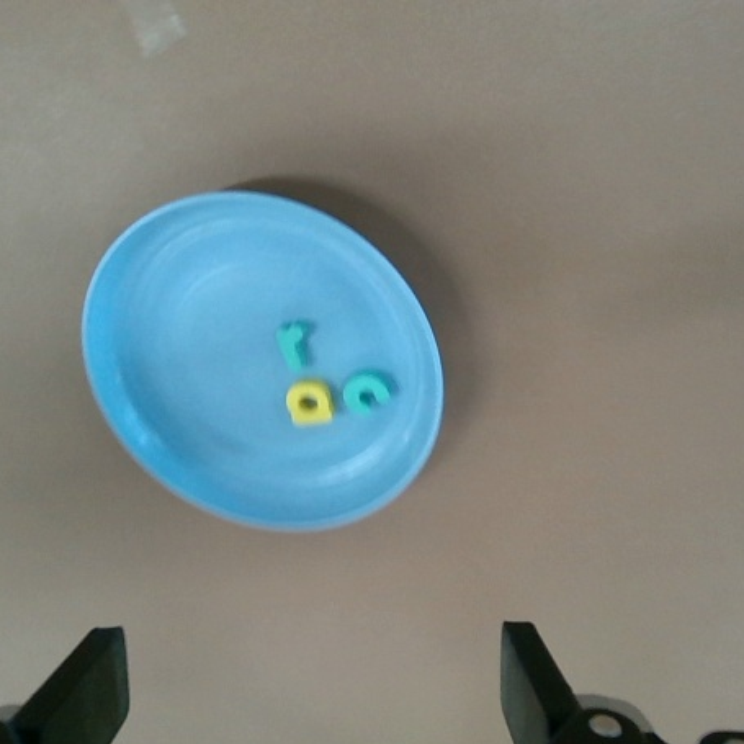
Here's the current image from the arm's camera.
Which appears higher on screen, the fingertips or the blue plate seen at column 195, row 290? The blue plate seen at column 195, row 290 is higher in the image.
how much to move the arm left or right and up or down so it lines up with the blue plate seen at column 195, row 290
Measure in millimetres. That's 77 millimetres left and 105 millimetres up.
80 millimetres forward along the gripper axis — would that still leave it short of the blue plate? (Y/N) Y
